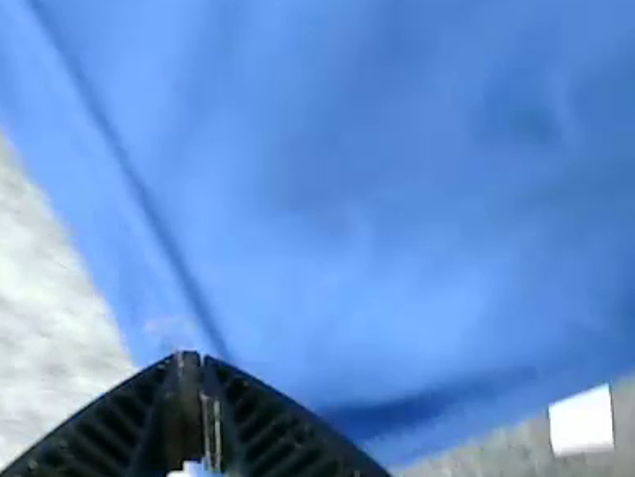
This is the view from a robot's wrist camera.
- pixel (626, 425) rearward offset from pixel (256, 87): 3 cm
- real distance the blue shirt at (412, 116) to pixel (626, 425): 9 cm
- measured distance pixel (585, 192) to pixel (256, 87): 7 cm
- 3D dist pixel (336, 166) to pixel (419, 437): 7 cm
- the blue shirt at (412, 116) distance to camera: 16 cm
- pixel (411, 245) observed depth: 17 cm
